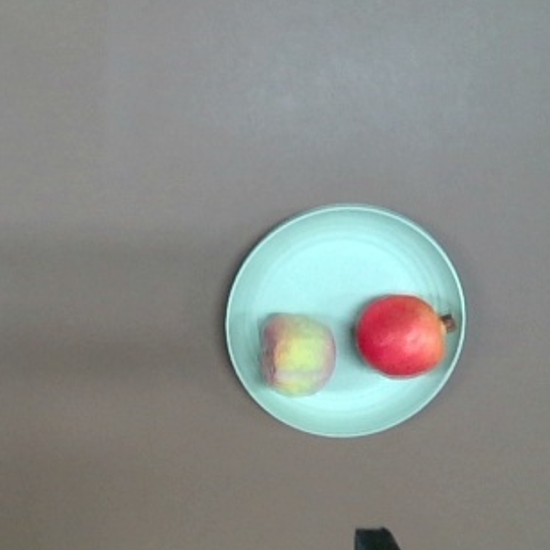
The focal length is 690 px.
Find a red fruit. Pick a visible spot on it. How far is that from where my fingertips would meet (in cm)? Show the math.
Where the fingertips would meet: at (151, 543), depth ≈ 16.4 cm
Red fruit: at (400, 333), depth ≈ 59.4 cm
Ahead = object depth − fingertip depth = 59.4 − 16.4 = 43.0 cm
Right of the fingertips ≈ 18.6 cm
Down from the fingertips ≈ -2.5 cm
Total distance = √(ahead² + right² + down²) = √(43.0² + 18.6² + (-2.5)²) = 46.9 cm
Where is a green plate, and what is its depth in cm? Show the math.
Pixel: (333, 258)
Edge pixels: (225, 321), (465, 321)
Apparent size = 465 − 225 = 240 px
True size ≈ 22.4 cm
Depth = focal length × true size ÷ apparent size = 690 × 22.4 ÷ 240 = 64.4 cm
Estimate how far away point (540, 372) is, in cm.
67.1
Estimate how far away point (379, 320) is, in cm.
60.9
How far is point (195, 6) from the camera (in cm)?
62.1
